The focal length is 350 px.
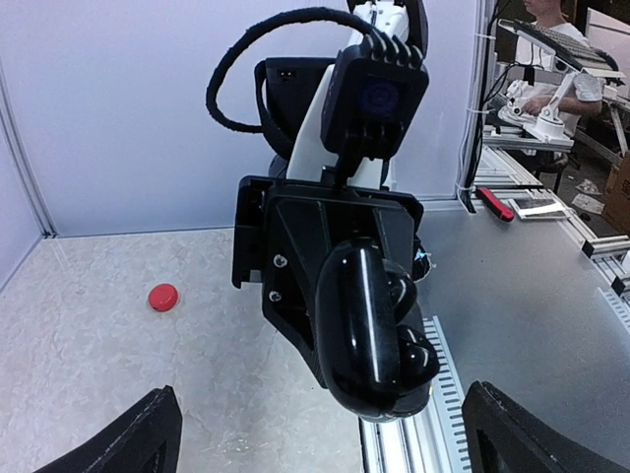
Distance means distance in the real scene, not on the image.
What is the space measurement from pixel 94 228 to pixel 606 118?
4.41m

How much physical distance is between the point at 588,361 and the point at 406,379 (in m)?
0.49

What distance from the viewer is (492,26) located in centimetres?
50.0

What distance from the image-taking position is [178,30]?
51.6cm

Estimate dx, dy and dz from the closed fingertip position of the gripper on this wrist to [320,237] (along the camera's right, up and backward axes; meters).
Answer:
(0.000, 0.050, -0.044)

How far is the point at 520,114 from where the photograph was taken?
1.19 m

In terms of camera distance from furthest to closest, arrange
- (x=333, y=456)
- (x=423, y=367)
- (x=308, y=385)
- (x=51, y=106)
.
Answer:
1. (x=51, y=106)
2. (x=308, y=385)
3. (x=333, y=456)
4. (x=423, y=367)

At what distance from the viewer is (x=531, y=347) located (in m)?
0.41

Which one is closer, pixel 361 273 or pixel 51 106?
pixel 361 273

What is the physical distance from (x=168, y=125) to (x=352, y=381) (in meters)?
0.67

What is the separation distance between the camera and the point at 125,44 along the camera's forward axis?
20.38 inches

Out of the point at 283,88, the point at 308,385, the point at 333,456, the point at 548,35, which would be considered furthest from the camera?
the point at 548,35

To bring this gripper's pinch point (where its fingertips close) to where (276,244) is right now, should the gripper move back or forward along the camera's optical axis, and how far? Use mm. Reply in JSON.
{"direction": "forward", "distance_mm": 51}

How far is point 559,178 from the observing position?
1.44 metres

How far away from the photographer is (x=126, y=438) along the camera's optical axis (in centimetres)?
6.5

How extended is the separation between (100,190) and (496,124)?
4.223 feet

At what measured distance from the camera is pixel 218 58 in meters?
0.56

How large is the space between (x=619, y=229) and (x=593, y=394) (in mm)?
2736

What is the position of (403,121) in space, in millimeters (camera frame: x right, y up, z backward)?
(34, 45, -128)

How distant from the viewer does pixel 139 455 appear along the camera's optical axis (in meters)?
0.07

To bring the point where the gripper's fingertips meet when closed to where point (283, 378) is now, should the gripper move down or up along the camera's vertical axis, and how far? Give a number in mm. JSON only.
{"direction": "down", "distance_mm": 123}

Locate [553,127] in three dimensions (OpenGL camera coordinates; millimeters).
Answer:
(851, 392, -1003)

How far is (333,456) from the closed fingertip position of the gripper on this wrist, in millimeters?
291

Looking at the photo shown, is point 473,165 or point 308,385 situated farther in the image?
point 473,165

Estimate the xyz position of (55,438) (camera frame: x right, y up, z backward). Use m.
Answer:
(-0.334, -0.257, -0.304)

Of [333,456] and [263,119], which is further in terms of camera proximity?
[333,456]

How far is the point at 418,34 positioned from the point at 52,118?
732 millimetres
